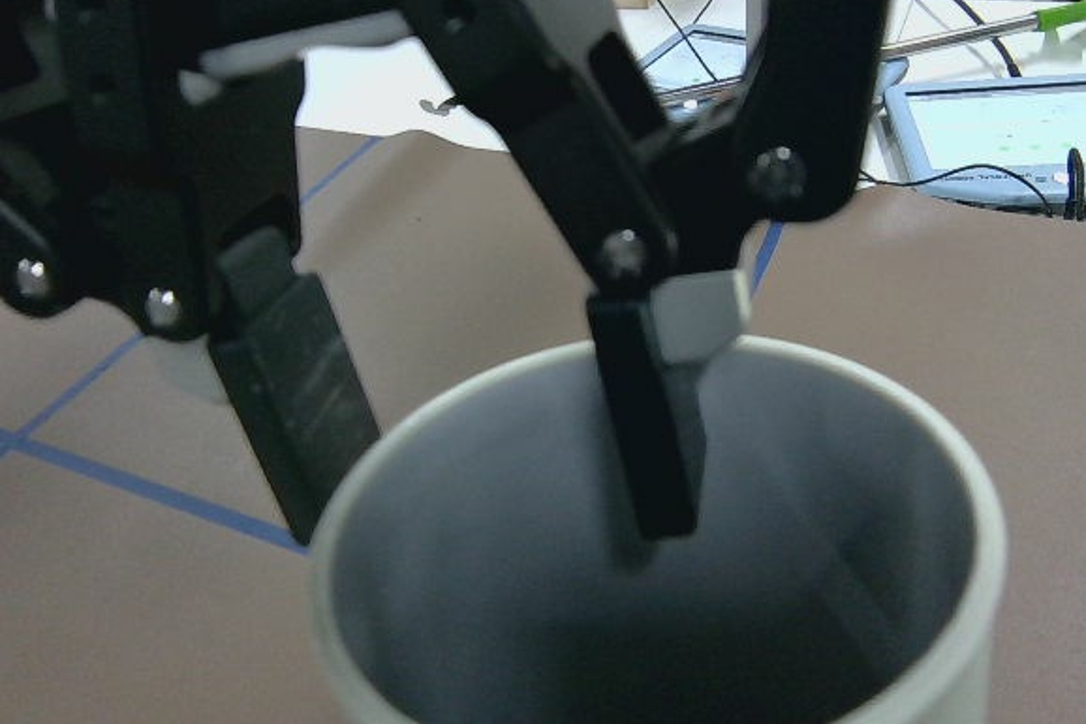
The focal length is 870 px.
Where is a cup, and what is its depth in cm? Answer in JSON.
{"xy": [491, 587], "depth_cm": 13.7}
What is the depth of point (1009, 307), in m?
0.54
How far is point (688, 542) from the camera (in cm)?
14.0
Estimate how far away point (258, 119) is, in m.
0.13
